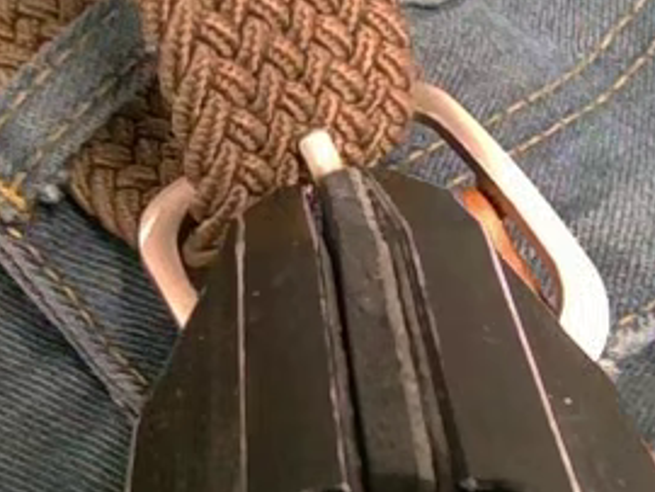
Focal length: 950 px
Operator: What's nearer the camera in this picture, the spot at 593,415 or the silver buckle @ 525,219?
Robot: The spot at 593,415
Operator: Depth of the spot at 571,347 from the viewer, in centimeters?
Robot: 6.9cm
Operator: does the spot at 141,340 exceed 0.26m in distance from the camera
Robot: No
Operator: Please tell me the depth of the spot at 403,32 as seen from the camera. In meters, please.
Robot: 0.101m
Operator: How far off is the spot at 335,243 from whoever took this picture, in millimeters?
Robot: 77mm
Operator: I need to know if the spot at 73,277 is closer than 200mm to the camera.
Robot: Yes
